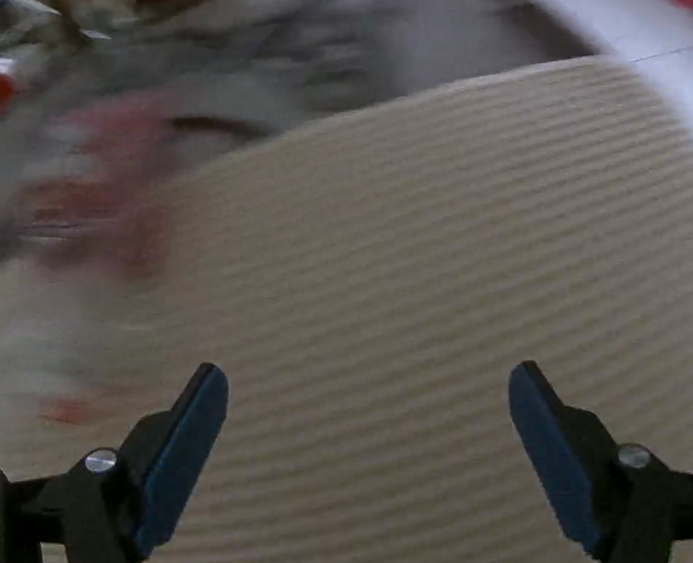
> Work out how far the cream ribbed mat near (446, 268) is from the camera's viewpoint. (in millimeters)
Somewhere near 226 mm.
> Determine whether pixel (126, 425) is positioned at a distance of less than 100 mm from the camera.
no
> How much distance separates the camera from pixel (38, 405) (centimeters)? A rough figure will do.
Pixel (38, 405) sits about 24 cm away.
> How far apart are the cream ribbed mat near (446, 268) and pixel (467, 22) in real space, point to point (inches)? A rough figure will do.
About 9 in apart.
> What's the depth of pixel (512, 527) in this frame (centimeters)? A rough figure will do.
It's 17 cm away.
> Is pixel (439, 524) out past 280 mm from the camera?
no
